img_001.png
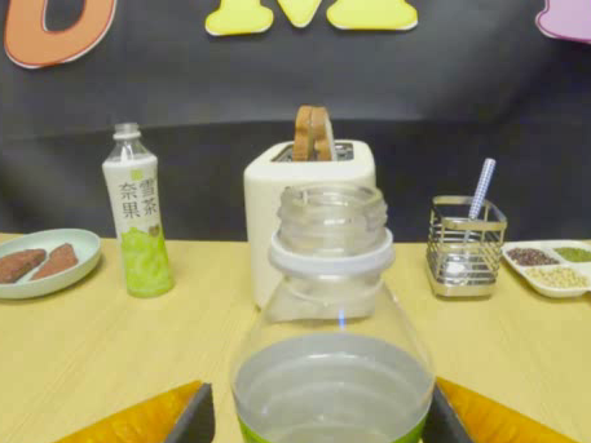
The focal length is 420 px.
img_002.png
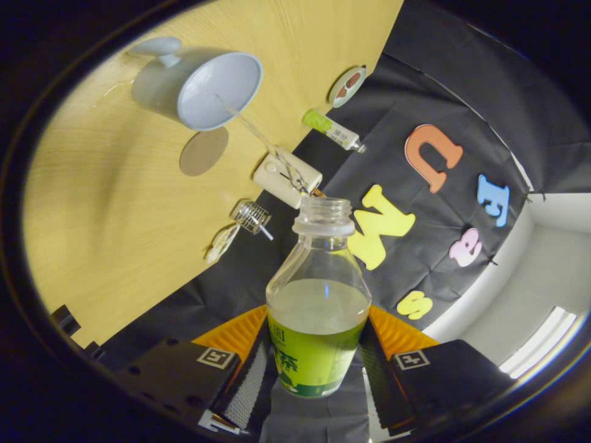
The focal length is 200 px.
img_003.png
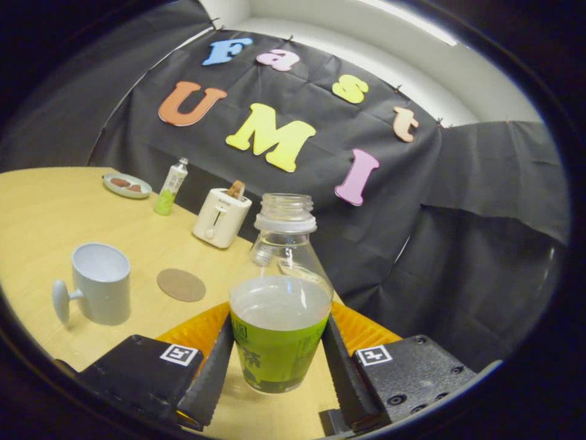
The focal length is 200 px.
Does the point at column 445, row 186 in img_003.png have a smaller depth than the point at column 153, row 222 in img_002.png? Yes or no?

no

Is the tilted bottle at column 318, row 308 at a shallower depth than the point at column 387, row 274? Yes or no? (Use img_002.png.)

yes

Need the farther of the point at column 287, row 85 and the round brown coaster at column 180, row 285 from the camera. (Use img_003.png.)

the point at column 287, row 85

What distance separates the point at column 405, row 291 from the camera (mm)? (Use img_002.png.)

about 863 millimetres

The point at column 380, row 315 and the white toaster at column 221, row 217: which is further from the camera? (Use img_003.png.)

the point at column 380, row 315

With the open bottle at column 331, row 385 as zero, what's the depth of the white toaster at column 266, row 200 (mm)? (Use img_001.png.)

about 251 millimetres

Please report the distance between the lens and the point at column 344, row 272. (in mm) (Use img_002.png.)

about 96 millimetres

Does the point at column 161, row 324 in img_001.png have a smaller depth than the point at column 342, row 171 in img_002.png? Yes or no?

yes

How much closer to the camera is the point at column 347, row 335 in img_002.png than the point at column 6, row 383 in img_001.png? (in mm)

185 millimetres

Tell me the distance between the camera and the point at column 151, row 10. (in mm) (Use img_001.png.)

about 579 millimetres

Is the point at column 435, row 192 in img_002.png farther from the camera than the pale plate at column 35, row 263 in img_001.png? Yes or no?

yes

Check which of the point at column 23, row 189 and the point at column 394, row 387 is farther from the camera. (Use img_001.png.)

the point at column 23, row 189

